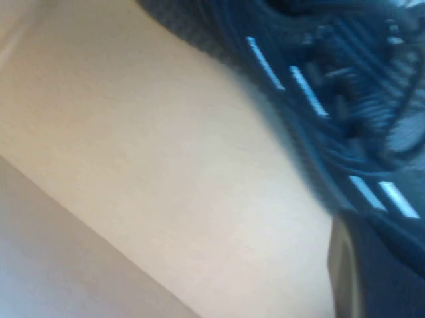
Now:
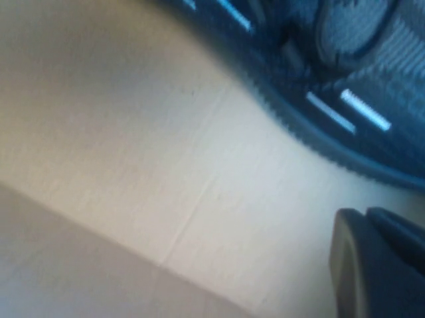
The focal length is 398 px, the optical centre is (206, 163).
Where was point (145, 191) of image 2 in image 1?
[178, 225]
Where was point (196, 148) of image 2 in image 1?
[230, 195]
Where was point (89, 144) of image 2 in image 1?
[137, 174]
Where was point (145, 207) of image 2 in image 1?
[174, 239]
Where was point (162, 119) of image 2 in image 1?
[205, 164]
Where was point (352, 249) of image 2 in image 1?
on the gripper
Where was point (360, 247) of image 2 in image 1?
on the gripper
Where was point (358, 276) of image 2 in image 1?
on the gripper
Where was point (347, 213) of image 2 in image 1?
on the gripper
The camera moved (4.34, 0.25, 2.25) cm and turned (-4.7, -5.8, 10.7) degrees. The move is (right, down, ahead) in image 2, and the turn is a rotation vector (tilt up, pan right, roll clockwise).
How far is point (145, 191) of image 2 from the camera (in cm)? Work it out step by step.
Match in image 1: (178, 225)
Lens distortion: small
With the camera's turn undone = (178, 225) rotated by (4.7, 5.8, -10.7) degrees = (227, 192)
Disparity in x = 227 - 145 = 82 px
Pixels from centre = 227 - 206 = 21 px
Depth = (focal length * move right - pixels from centre * move ahead) / disparity = (398 * 4.34 - 21 * 2.25) / 82 = (1727.32 - 47.25) / 82 = 1680.07 / 82 = 20.5 cm
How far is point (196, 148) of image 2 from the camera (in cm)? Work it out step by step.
Match in image 1: (230, 195)
Lens distortion: small
With the camera's turn undone = (230, 195) rotated by (4.7, 5.8, -10.7) degrees = (273, 154)
Disparity in x = 273 - 196 = 77 px
Pixels from centre = 273 - 206 = 67 px
Depth = (focal length * move right - pixels from centre * move ahead) / disparity = (398 * 4.34 - 67 * 2.25) / 77 = (1727.32 - 150.75) / 77 = 1576.57 / 77 = 20.5 cm
